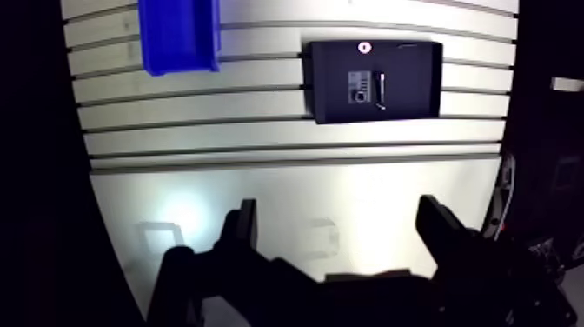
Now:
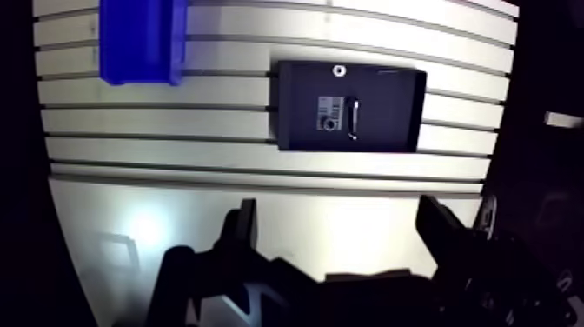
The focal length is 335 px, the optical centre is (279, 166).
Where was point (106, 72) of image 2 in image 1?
[149, 64]
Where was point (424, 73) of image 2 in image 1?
[440, 45]
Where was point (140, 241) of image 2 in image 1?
[183, 226]
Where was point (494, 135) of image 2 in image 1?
[507, 98]
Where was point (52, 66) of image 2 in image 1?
[86, 65]
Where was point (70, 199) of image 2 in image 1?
[112, 192]
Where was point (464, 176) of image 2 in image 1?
[483, 138]
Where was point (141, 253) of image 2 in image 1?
[185, 239]
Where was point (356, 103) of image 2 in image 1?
[382, 75]
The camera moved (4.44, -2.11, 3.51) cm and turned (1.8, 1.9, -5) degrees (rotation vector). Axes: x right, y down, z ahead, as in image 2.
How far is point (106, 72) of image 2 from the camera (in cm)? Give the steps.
In image 1: (149, 64)
Lens distortion: too large to triangulate
Depth by eye ≈ 37.7 cm
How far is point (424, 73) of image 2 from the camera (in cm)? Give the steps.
In image 1: (440, 45)
Lens distortion: too large to triangulate
Depth by eye ≈ 43.1 cm
